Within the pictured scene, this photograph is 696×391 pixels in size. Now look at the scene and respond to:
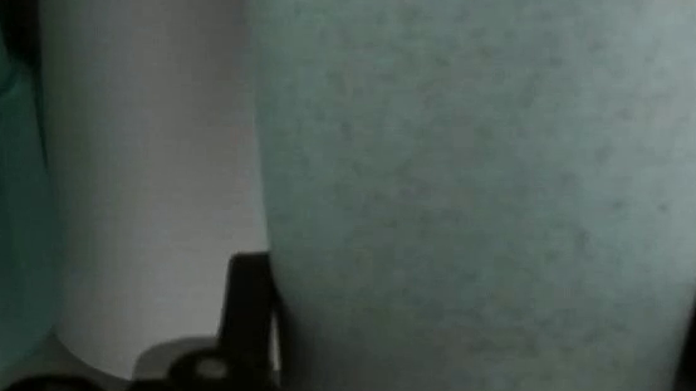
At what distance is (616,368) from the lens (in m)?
0.133

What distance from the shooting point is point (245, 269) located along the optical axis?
0.151m

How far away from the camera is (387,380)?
0.438 ft

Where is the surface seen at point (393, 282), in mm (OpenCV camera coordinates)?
(6, 12, 126)

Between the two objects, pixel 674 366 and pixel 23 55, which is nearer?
pixel 674 366

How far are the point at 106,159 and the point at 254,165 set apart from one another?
0.122 feet

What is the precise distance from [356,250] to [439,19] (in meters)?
0.035

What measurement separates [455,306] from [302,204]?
0.085 ft

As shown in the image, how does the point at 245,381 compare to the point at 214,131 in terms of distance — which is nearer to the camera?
the point at 245,381

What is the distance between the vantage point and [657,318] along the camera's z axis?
13.3 centimetres

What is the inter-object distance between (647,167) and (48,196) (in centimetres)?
15.3

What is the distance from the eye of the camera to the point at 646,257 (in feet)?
0.413

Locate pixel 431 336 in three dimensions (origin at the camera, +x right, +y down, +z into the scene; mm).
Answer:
(11, 19, 128)

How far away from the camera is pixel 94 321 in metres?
0.245

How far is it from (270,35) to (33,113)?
0.358 feet

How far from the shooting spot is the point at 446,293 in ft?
0.408

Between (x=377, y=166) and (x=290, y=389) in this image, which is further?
(x=290, y=389)

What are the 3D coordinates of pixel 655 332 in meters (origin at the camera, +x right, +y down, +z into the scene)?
(0.043, 0.019, 0.134)

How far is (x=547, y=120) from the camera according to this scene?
0.371ft

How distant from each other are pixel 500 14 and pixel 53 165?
0.524ft

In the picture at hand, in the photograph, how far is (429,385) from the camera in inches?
5.19

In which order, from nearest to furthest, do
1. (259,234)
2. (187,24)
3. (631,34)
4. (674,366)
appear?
(631,34)
(674,366)
(187,24)
(259,234)

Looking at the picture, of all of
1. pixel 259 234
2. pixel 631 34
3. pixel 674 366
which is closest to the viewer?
pixel 631 34
